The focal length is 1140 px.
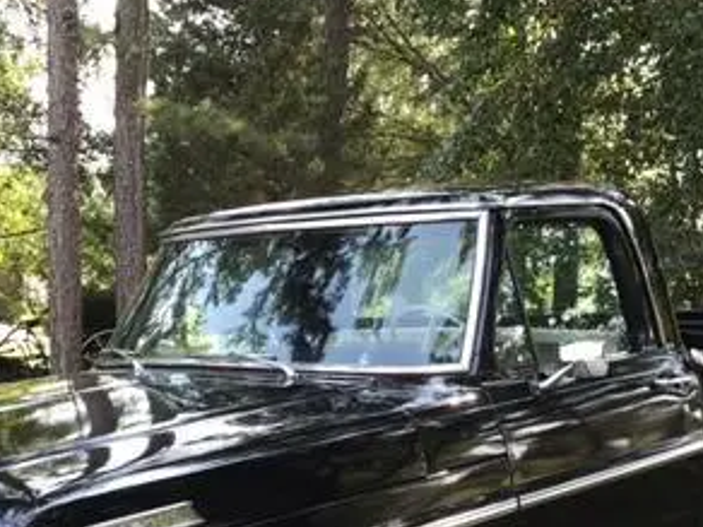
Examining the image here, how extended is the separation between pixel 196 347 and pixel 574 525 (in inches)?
60.9

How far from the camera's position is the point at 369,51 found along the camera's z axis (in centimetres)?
2197

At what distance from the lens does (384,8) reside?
21.9m

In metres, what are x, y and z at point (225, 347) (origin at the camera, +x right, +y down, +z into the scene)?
(-0.47, 0.31, 4.19)

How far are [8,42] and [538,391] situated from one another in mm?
20658

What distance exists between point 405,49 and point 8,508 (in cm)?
1992

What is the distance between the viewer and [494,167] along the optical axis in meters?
11.8

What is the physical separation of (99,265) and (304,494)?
20.8m

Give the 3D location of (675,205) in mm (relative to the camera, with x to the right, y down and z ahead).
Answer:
(3014, -529, 10640)

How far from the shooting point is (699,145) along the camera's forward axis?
9.75 metres

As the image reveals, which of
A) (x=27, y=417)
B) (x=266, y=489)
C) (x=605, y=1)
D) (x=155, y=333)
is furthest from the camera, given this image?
(x=605, y=1)

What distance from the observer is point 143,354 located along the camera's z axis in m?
4.48

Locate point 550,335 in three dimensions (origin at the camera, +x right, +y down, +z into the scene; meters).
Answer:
(0.74, 0.27, 4.21)

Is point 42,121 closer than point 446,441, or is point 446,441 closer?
point 446,441

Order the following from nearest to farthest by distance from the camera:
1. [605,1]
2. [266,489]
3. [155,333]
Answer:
[266,489] < [155,333] < [605,1]

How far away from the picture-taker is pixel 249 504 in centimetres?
285

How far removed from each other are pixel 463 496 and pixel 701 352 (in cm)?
180

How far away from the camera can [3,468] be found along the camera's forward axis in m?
2.82

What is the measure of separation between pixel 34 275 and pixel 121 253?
19072 mm

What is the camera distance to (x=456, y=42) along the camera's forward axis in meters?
14.2

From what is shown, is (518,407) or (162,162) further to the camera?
(162,162)

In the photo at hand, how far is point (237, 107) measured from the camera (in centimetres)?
1873
